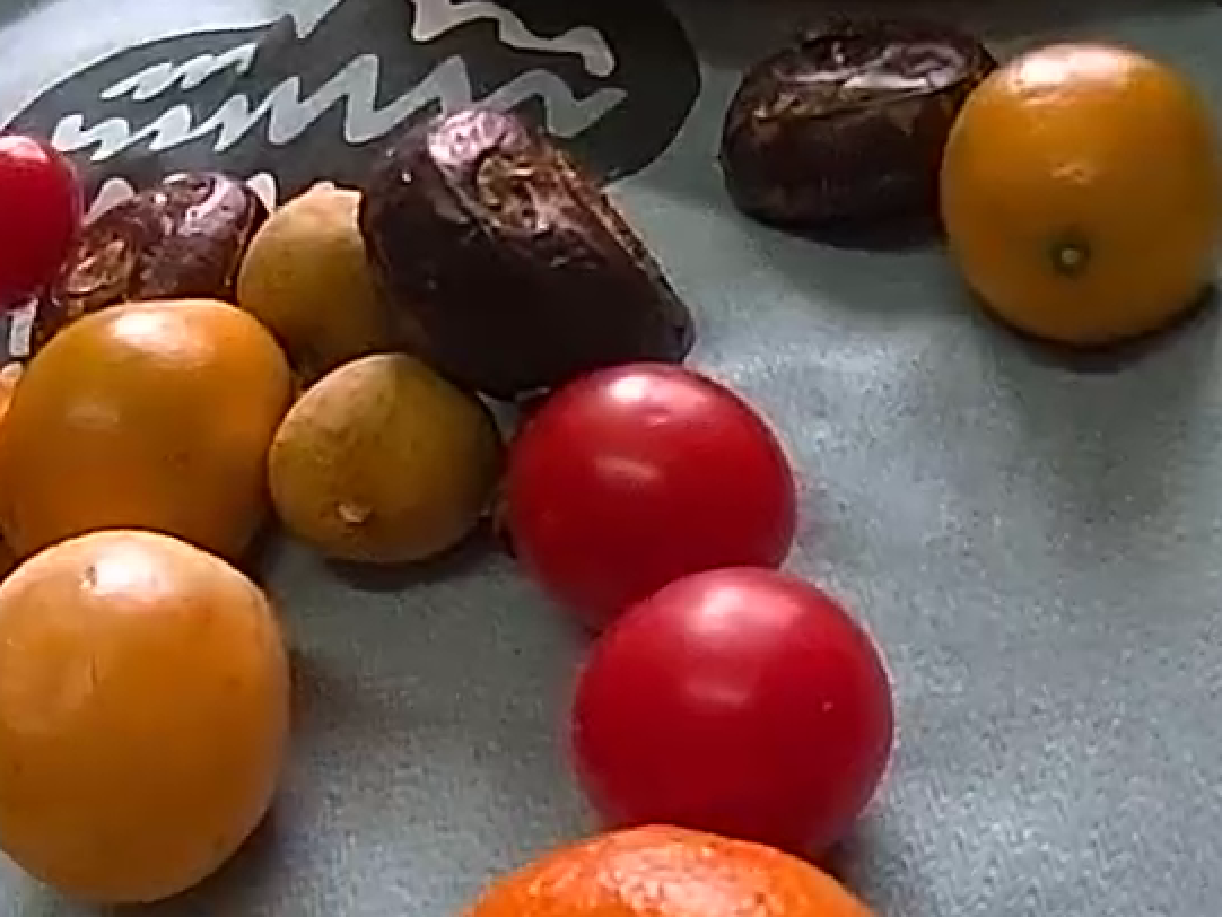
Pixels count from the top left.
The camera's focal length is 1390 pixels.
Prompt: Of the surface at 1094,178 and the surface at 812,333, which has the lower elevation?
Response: The surface at 812,333.

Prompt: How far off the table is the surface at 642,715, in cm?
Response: ~1.8cm.

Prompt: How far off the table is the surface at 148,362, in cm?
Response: ~2.5cm.

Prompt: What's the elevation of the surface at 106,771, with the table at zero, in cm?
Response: ~2.0cm.

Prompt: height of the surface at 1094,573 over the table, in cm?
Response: ~0.0cm.

